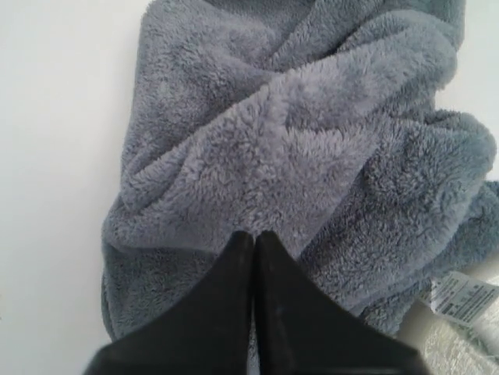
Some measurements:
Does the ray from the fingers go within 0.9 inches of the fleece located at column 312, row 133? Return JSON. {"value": false}
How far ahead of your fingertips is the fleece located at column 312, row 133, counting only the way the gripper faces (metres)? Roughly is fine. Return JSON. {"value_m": 0.05}
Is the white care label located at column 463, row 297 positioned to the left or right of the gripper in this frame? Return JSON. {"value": "right"}
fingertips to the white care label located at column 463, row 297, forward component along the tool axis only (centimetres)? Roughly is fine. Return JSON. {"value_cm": 6}
